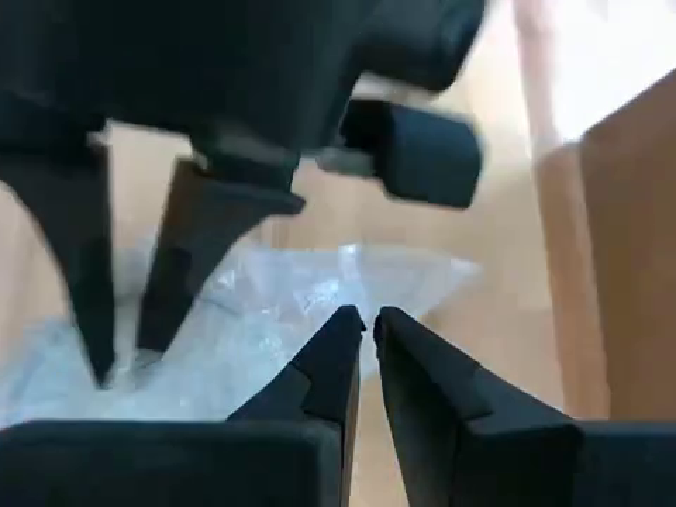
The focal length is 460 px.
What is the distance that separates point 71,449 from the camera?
0.111ft

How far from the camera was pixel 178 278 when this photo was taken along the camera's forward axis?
0.12 metres

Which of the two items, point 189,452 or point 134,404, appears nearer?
point 189,452

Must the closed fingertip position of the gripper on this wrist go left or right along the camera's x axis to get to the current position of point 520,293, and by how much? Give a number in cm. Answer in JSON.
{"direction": "right", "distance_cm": 10.4}

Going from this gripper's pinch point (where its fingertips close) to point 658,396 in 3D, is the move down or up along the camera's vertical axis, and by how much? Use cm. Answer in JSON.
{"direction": "down", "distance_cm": 6.5}

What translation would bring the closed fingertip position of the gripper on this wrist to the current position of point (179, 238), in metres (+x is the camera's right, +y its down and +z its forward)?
(-0.050, -0.023, 0.006)

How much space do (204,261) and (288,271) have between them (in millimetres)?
135

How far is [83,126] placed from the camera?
0.331 feet

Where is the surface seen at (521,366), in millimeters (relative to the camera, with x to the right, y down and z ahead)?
(111, 69, 276)

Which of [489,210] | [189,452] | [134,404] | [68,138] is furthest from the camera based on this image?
[489,210]

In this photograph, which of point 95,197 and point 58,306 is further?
point 58,306

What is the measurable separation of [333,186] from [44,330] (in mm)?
168

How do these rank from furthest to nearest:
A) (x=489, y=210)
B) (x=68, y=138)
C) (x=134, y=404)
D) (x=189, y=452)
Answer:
1. (x=489, y=210)
2. (x=134, y=404)
3. (x=68, y=138)
4. (x=189, y=452)

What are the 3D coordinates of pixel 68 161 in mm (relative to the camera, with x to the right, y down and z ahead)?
(-60, -21, 102)

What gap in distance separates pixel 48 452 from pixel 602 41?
1.398 feet

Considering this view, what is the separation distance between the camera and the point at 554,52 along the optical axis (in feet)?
1.10

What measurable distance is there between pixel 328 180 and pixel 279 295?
0.07m

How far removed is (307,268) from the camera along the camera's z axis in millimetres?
257

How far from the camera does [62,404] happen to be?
215 millimetres

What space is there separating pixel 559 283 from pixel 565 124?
0.12m

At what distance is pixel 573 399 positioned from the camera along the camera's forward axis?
10.99 inches

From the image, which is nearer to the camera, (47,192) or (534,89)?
(47,192)

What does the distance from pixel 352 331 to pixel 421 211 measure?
20.2 cm

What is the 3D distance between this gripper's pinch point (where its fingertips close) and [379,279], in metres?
0.16

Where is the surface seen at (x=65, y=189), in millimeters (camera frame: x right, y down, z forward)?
(-62, -15, 104)

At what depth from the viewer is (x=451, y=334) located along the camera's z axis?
26.9 centimetres

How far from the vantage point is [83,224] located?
0.361 feet
